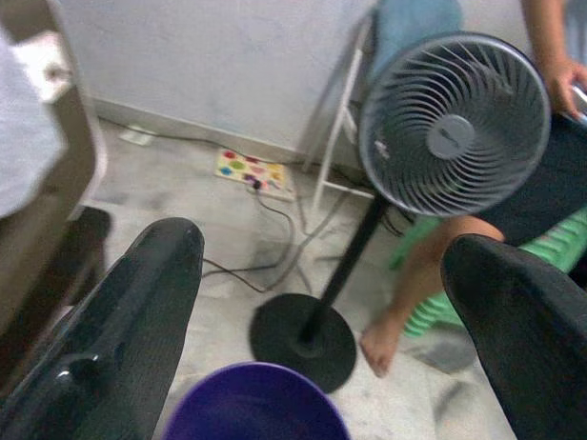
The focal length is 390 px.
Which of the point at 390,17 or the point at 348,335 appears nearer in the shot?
the point at 348,335

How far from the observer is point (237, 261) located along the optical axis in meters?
1.156

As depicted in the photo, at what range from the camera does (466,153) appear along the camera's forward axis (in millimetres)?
544

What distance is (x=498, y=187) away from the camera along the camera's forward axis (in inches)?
21.77

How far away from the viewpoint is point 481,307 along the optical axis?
3.41 inches

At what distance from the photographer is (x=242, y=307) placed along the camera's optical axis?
103.9 centimetres

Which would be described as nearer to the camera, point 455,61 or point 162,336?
point 162,336

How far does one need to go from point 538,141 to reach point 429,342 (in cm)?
80.7

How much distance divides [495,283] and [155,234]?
0.075 m

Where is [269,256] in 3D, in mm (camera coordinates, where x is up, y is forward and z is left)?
(-114, 1206, 77)

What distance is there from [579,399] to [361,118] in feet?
1.712

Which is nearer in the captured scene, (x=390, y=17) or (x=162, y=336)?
(x=162, y=336)

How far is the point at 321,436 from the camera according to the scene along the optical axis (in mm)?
620

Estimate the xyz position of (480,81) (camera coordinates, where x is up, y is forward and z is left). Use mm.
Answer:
(183, 507, -247)

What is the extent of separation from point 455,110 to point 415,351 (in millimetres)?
818

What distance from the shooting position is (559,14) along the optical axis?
2.584 ft

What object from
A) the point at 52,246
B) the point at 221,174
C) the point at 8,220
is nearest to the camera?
the point at 8,220

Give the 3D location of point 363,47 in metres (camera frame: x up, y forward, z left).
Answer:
(0.567, 1.263, -0.228)

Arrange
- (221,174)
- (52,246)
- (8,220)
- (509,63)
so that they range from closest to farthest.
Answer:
(8,220) → (52,246) → (509,63) → (221,174)

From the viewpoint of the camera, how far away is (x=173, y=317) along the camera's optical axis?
0.266 feet

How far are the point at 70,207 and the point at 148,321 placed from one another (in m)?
0.395

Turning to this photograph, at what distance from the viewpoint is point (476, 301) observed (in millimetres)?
88

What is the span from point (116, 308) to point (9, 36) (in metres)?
0.354
